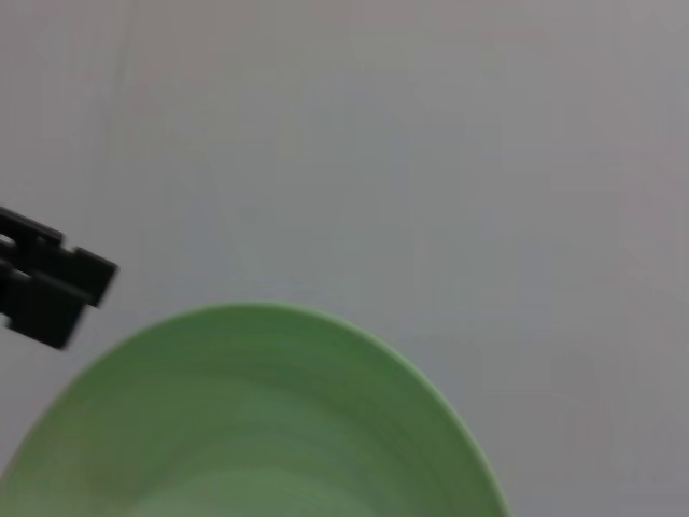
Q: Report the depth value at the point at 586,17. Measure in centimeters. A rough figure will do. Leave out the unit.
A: 44
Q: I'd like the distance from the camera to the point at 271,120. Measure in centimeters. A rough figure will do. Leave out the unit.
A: 54
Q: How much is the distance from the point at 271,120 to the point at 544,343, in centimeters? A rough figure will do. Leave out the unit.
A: 28
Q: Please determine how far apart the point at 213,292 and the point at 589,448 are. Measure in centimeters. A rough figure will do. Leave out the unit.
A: 30
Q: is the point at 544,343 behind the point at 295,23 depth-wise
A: no
